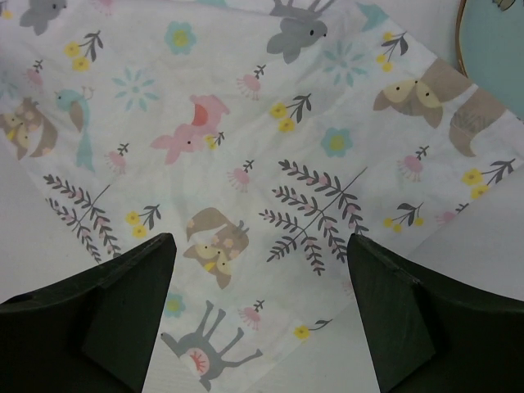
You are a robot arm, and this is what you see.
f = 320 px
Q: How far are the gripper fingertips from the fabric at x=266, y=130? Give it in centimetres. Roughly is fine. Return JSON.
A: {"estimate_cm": 15}
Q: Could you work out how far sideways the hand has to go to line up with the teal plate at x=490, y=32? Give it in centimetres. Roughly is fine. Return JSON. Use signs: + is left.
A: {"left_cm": -18}
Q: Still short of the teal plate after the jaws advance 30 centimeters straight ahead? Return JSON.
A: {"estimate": false}
